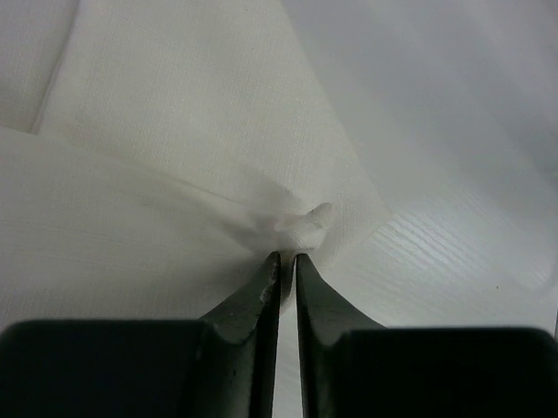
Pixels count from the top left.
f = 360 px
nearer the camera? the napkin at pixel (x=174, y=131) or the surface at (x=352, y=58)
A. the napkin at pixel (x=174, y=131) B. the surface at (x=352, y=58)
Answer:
A.
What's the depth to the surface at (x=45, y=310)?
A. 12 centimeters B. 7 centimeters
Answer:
A.
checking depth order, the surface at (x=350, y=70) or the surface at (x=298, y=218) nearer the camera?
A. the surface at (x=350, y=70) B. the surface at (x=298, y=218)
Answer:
B.
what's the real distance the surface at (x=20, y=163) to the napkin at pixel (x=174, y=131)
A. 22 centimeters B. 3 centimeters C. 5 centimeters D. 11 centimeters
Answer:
C.
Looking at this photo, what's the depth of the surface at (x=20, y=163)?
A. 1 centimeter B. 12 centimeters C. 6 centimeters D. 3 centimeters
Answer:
B.
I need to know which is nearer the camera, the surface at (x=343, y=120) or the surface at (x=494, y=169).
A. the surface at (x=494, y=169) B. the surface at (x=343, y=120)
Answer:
B.
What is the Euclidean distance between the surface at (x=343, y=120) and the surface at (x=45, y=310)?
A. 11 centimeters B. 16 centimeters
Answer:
B.
